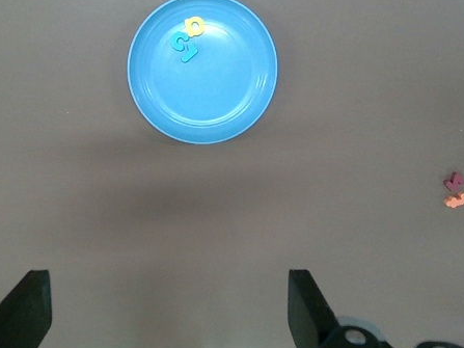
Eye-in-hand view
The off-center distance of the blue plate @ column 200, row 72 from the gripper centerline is 1.6 centimeters to the right.
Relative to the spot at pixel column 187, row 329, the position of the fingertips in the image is higher.
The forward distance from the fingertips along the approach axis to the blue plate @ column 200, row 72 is 39.5 centimeters.
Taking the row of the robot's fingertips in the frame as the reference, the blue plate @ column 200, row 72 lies above it.
